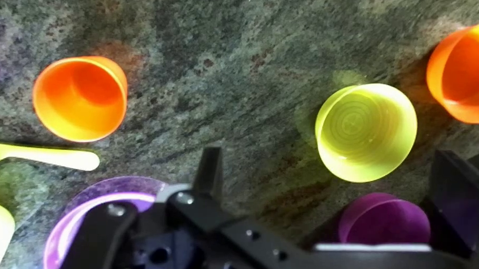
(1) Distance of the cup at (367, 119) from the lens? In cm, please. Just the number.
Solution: 48.6
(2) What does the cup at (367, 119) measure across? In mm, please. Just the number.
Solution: 117
